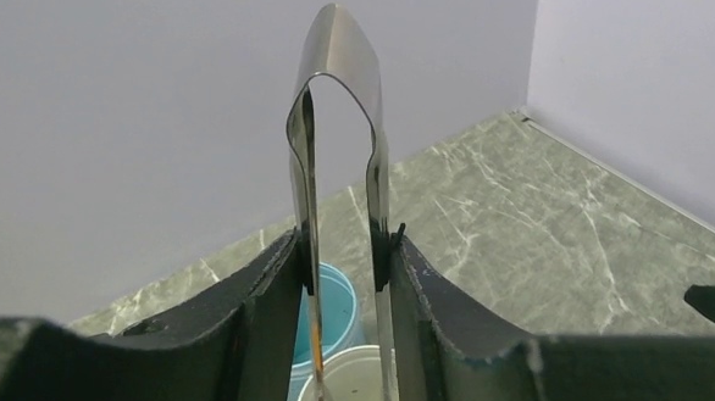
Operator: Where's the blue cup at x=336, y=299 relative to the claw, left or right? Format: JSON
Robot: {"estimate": "left"}
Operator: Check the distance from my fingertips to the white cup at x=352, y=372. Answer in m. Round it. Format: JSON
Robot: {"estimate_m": 0.27}
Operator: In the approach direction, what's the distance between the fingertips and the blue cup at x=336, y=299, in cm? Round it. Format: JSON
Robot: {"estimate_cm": 12}
